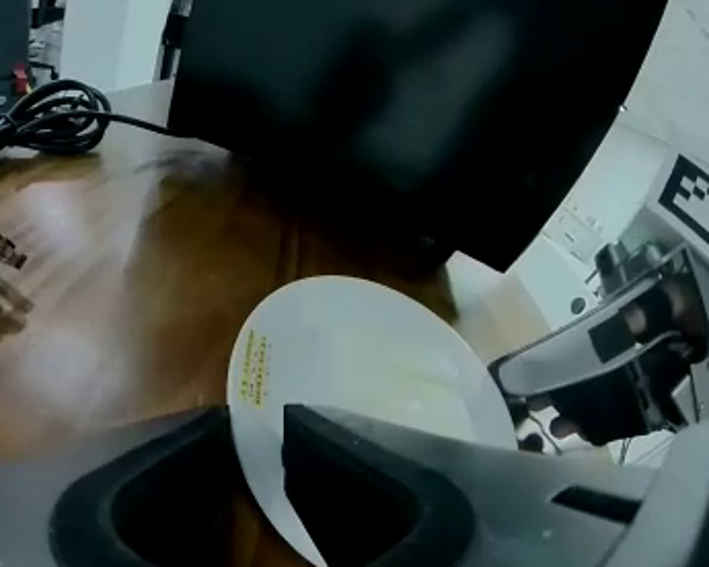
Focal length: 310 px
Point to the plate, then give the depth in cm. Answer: (370, 354), 16.9 cm
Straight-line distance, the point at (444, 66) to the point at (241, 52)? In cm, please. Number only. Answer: 17.9
